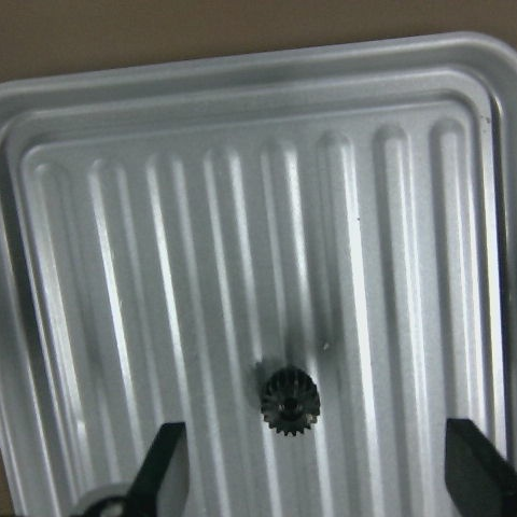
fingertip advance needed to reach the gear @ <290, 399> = 2.0 cm
